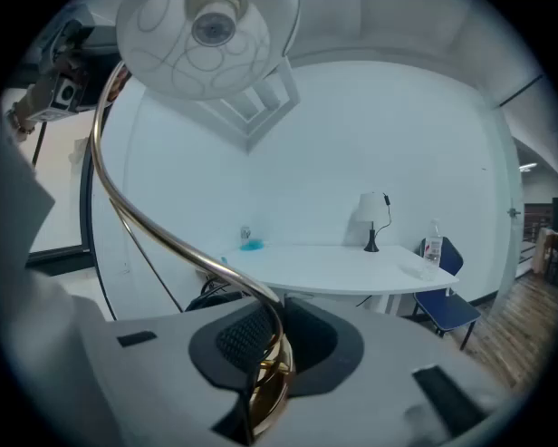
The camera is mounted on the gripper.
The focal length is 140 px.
Report the depth value at the spot at pixel [208, 202]. Answer in a sentence.
The spot at pixel [208, 202] sits 30.2 inches from the camera.
What's the distance to the table @ [351, 266] from the camera position? Answer in a sentence. (Use "can't see it" if it's out of view.)
The photo places the table @ [351, 266] at a depth of 23.0 inches.
